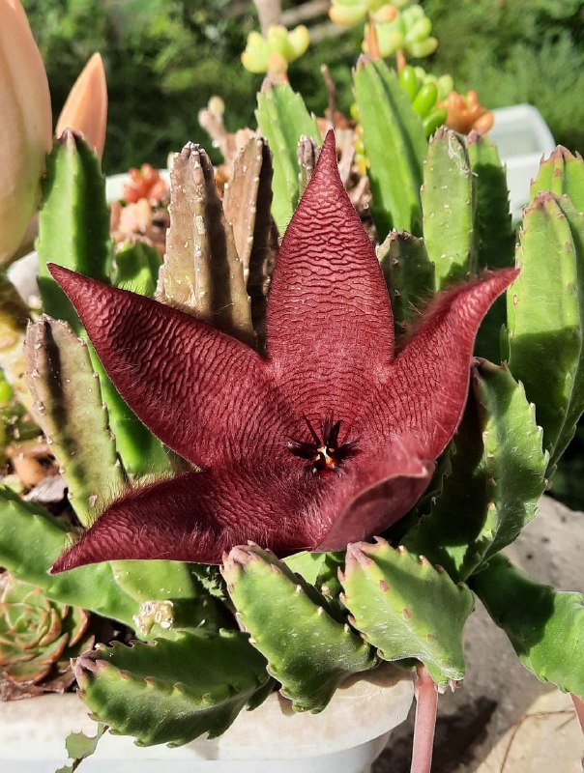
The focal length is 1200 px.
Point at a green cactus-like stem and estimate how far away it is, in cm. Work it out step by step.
Location: (86, 257)
Endpoints: (57, 141), (135, 472)
Span in pixels = √((135 - 57)² + (472 - 141)²) = 340 px
True span ≈ 9.4 cm
Depth = focal length · true span / span in pixels = 1200 · 9.4 / 340 = 33.2 cm
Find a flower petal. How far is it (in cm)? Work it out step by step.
Location: (328, 302)
Endpoints: (328, 134), (328, 413)
Span in pixels = 413 - 134 = 279 px
True span ≈ 6.5 cm
Depth = focal length · true span / span in pixels = 1200 · 6.5 / 279 = 28.0 cm
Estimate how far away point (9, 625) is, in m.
0.340
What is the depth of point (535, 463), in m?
0.284
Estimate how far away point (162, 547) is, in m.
0.254
